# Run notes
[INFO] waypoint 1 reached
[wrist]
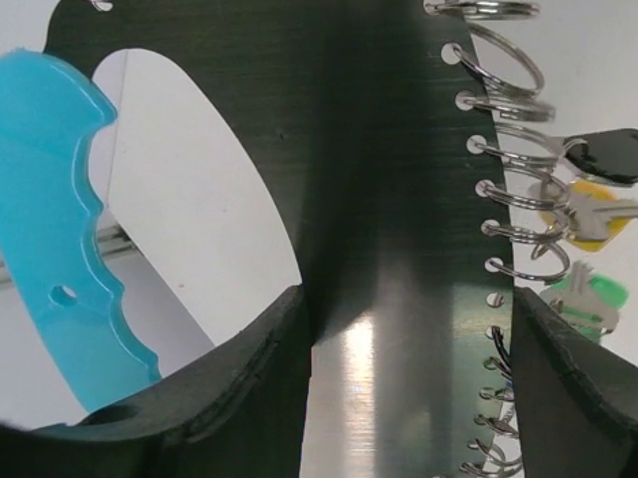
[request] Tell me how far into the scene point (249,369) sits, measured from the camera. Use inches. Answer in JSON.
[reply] {"answer_in": 3.7}
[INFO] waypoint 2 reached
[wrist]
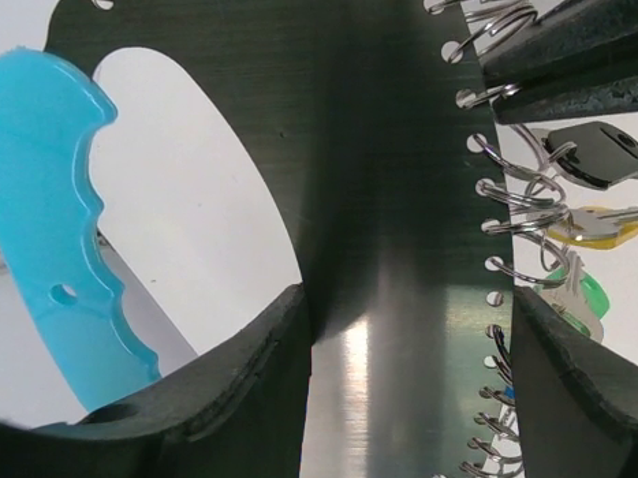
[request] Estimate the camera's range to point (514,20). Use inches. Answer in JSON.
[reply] {"answer_in": 4.2}
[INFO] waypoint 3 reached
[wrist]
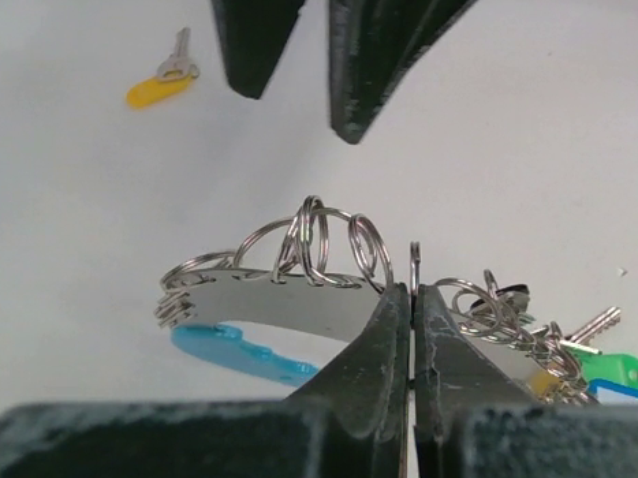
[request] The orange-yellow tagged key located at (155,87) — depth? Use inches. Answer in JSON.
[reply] {"answer_in": 17.3}
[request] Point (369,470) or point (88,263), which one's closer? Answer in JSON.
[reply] {"answer": "point (369,470)"}
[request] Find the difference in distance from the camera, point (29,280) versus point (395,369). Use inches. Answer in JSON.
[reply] {"answer_in": 12.1}
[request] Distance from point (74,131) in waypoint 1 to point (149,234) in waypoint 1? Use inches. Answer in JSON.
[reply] {"answer_in": 25.6}
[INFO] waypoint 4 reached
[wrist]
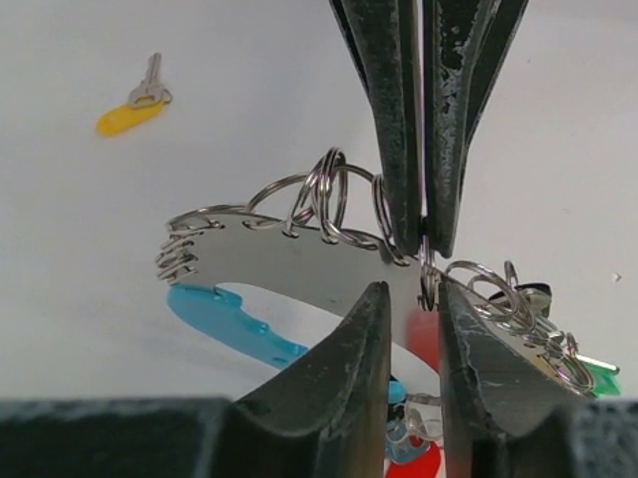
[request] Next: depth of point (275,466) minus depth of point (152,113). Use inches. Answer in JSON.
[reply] {"answer_in": -14.9}
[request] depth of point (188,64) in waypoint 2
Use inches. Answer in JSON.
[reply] {"answer_in": 5.0}
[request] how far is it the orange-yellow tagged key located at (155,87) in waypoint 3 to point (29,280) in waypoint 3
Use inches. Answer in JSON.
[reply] {"answer_in": 6.0}
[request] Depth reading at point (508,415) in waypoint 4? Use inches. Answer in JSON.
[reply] {"answer_in": 2.7}
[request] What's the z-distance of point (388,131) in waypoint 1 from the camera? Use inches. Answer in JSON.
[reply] {"answer_in": 4.7}
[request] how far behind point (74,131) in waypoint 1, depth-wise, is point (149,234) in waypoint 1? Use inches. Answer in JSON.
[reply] {"answer_in": 24.9}
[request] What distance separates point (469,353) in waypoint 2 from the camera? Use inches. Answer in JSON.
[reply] {"answer_in": 5.4}
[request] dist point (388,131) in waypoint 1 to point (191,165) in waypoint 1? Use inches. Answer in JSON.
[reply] {"answer_in": 22.1}
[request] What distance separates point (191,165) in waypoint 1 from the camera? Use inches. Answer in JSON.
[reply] {"answer_in": 26.0}
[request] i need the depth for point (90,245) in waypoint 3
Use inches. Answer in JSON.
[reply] {"answer_in": 15.6}
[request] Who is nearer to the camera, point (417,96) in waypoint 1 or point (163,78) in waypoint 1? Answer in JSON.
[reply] {"answer": "point (417,96) in waypoint 1"}
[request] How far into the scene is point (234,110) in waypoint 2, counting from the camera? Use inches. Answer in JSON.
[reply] {"answer_in": 5.1}
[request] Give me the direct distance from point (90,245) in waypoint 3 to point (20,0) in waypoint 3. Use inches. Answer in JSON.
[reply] {"answer_in": 10.1}
